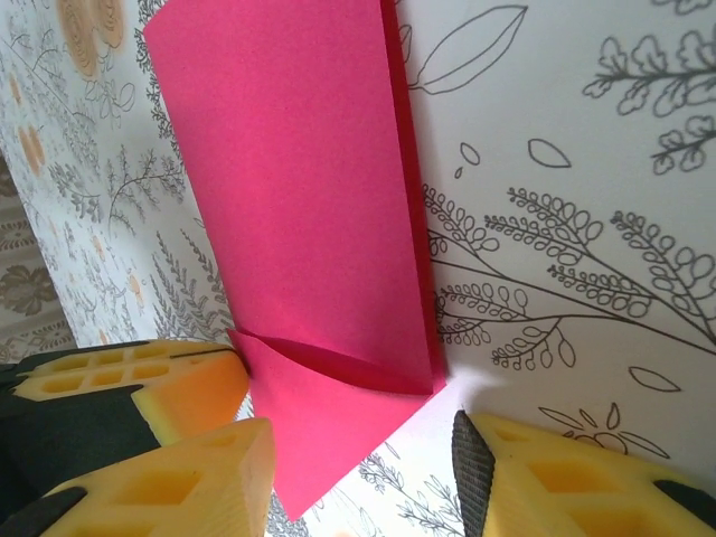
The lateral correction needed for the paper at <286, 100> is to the left.
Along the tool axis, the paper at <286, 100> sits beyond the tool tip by 3.3 cm.
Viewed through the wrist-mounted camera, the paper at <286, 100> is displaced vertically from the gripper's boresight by 6.5 cm up.
